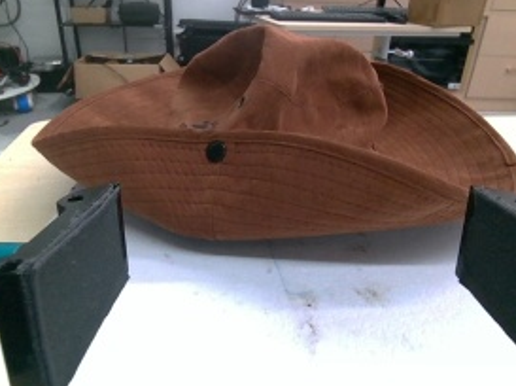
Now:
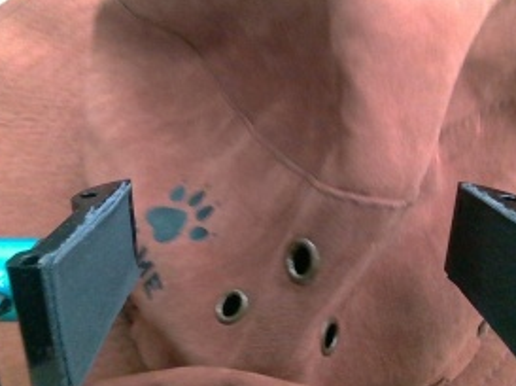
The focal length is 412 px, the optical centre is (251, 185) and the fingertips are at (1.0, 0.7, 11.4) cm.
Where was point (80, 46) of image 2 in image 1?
[168, 96]
